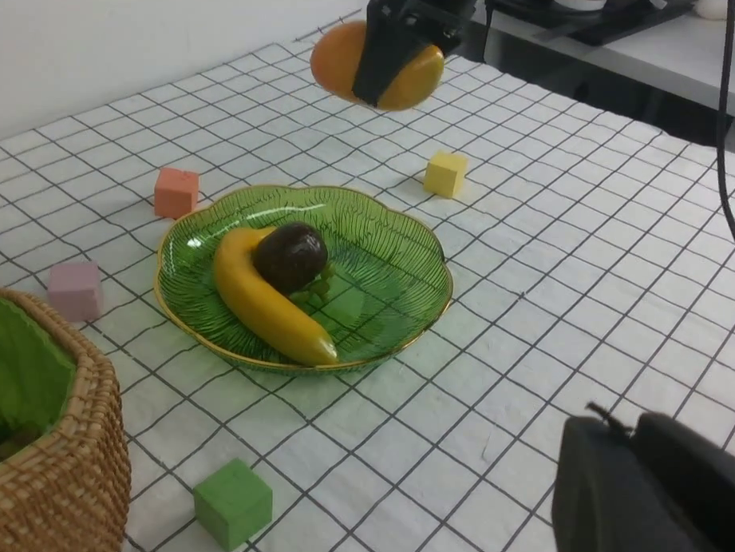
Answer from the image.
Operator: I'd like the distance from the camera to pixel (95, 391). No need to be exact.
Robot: I'd estimate 38 cm.
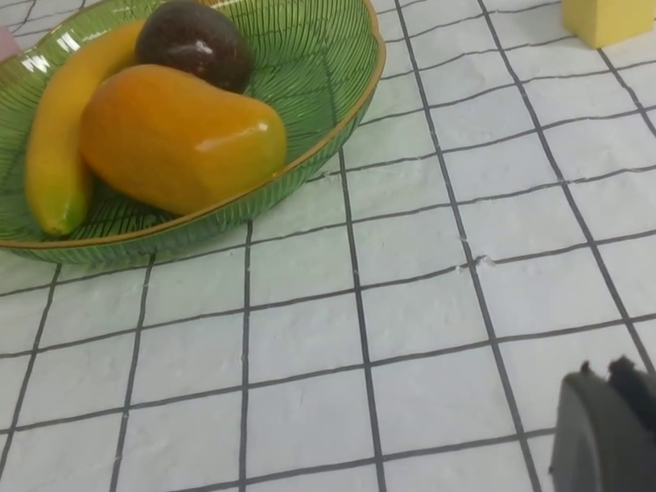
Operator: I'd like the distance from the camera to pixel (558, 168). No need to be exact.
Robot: I'd estimate 32 cm.
